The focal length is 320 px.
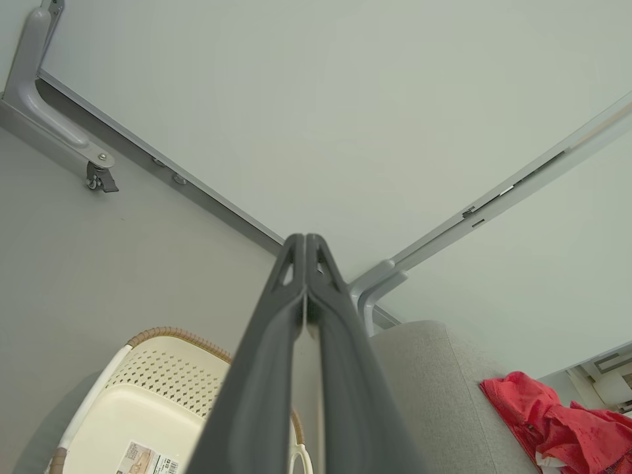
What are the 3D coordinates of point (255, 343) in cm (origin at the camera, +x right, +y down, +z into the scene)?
(-1.3, 2.2, 6.7)

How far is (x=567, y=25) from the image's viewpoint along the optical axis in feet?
1.93

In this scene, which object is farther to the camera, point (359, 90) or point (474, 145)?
point (474, 145)

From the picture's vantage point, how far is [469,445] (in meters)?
0.50

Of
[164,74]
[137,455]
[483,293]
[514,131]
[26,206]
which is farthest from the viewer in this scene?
[483,293]

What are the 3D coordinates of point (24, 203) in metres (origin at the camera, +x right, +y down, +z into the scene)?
(-0.502, -0.058, 0.509)

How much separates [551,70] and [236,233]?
795 mm

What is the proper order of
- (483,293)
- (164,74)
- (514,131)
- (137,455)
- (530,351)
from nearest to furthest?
(137,455), (164,74), (514,131), (483,293), (530,351)

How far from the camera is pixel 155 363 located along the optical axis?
0.45 metres

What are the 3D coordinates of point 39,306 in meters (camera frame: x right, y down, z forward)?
(-0.413, 0.105, 0.447)

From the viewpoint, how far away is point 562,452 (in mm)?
474

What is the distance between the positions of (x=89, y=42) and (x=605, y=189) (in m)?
1.21

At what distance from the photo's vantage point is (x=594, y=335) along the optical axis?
120.3 centimetres

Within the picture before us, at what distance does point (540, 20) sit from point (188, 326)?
872 millimetres

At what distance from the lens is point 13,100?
50.0 cm

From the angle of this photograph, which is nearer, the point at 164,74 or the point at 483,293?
the point at 164,74

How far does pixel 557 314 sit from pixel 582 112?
716mm

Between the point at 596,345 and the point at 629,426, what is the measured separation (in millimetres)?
989

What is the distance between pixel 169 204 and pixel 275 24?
46.1 cm

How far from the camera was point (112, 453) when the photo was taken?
414mm

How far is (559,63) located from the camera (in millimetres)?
633

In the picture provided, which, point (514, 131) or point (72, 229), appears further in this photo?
point (514, 131)

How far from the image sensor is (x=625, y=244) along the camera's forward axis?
3.058ft
